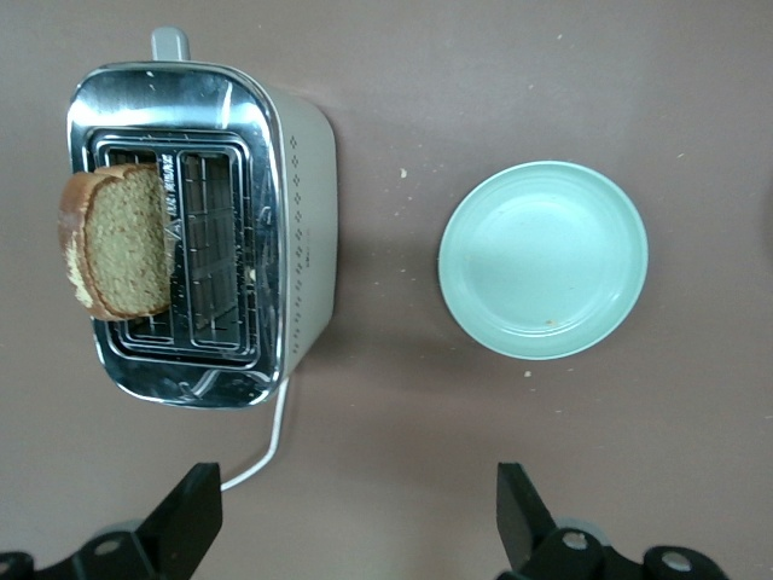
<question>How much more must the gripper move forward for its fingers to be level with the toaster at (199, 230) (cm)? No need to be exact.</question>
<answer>19 centimetres</answer>
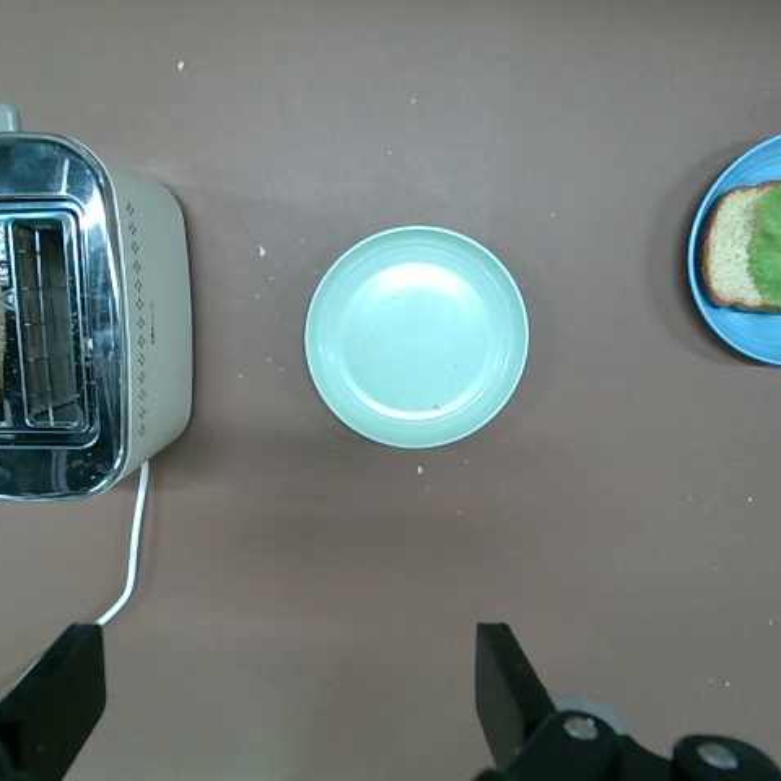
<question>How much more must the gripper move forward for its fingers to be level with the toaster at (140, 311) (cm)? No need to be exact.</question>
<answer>30 centimetres</answer>
